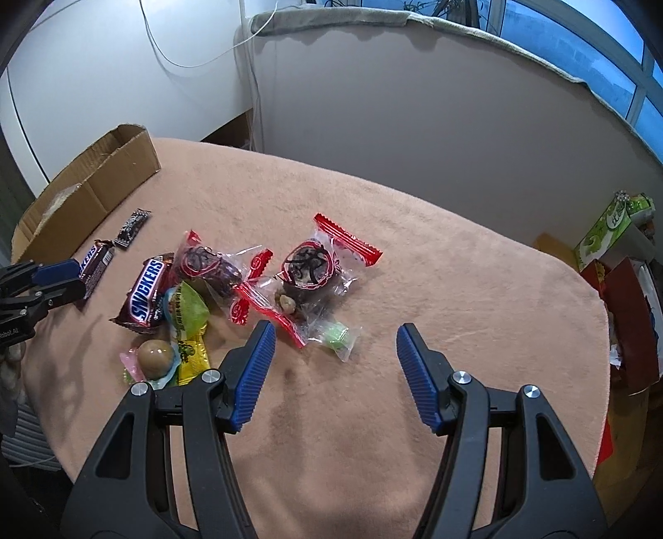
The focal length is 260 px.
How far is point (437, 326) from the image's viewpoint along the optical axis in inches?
6.34

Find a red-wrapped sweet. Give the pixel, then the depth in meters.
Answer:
[309, 268], 0.156 meters

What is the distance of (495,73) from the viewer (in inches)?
13.49

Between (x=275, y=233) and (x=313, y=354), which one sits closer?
(x=313, y=354)

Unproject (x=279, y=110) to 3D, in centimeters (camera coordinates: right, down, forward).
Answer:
(-16.8, -46.5, 67.0)

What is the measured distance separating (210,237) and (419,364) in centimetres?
19.2

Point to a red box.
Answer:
(622,299)

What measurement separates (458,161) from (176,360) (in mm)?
673

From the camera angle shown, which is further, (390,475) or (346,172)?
(346,172)

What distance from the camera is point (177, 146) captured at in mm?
306

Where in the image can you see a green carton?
(613,228)

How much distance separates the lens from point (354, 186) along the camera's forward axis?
0.792ft

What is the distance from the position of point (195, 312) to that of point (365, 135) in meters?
0.64

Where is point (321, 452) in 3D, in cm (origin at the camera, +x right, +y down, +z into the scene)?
(-0.7, 10.7, 11.5)

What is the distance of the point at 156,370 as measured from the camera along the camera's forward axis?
12.2 centimetres

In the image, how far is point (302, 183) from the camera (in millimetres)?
243

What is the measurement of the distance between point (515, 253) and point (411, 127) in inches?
18.90

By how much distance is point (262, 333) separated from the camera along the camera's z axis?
10.4cm

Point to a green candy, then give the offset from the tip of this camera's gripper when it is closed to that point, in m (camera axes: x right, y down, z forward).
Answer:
(336,334), offset (0.000, 0.006, 0.019)

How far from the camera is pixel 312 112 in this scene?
2.080ft

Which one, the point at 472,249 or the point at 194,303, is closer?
the point at 194,303
